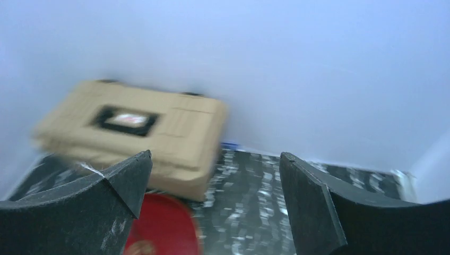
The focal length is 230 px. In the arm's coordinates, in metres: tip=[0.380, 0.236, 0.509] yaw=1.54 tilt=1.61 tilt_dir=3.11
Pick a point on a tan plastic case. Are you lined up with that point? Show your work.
Tan plastic case: at (182, 140)
Going straight down, the gripper lands: below the picture
Offset right in the picture ≈ -0.093 m
Offset up in the picture ≈ 0.239 m
Picture right, in the arm's axes = (cos(yaw), sin(yaw)) = (cos(1.54), sin(1.54)) = (0.031, 1.000)
Picture up, in the arm's axes = (-sin(yaw), cos(yaw)) = (-1.000, 0.031)
Move = offset right × picture right + offset up × picture up = -0.093 × (0.031, 1.000) + 0.239 × (-1.000, 0.031) = (-0.242, -0.086) m
Target = tip + move = (0.380, 0.236) + (-0.242, -0.086) = (0.138, 0.150) m
Length of the move = √((-0.242)² + (-0.086)²) = 0.257 m
Lined up (within 0.02 m)? 0.257 ≥ 0.02, so no
